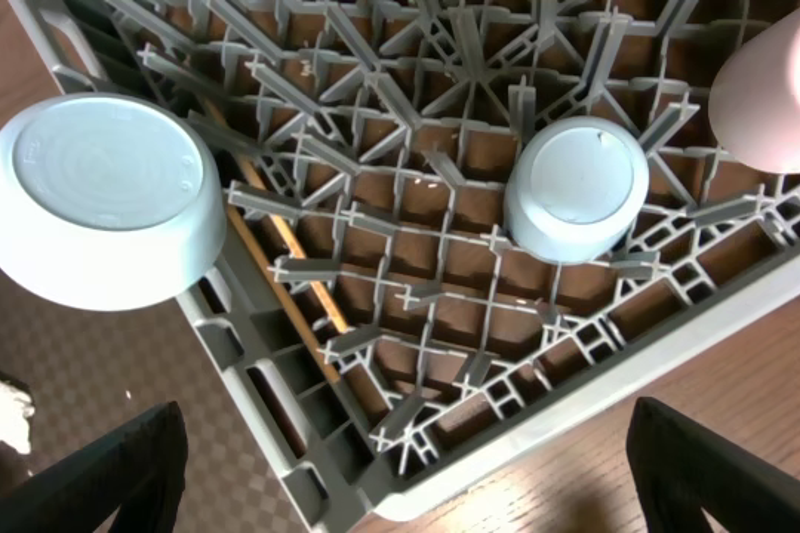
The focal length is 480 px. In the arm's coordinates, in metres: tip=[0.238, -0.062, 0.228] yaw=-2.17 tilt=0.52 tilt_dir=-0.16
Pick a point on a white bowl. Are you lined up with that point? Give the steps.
White bowl: at (104, 222)
Spot straight below the gripper: (493, 332)
Offset right in the picture ≈ -0.168 m
Offset up in the picture ≈ 0.057 m
Picture right, in the arm's axes = (cos(yaw), sin(yaw)) = (cos(-2.17), sin(-2.17)) = (-0.564, -0.826)
Picture up, in the arm's axes = (-sin(yaw), cos(yaw)) = (0.826, -0.564)
Move = offset right × picture right + offset up × picture up = -0.168 × (-0.564, -0.826) + 0.057 × (0.826, -0.564) = (0.142, 0.107) m
Goal = tip + move = (0.238, -0.062) + (0.142, 0.107) = (0.380, 0.045) m
Distance to move = √(0.142² + 0.107²) = 0.178 m
Lined up (within 0.02 m)? 0.178 ≥ 0.02, so no
